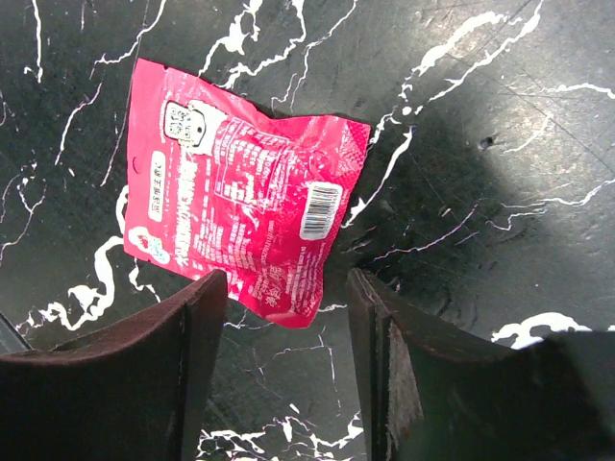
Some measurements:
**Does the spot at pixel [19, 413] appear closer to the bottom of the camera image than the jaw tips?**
Yes.

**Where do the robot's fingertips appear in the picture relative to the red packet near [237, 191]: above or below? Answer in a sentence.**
In the picture, the robot's fingertips are below the red packet near [237, 191].

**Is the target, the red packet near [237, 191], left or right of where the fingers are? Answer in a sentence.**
The red packet near [237, 191] lies to the gripper's left.

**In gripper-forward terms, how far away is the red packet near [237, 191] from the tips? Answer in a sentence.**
To be level with the red packet near [237, 191], the gripper must still advance 0.024 meters.

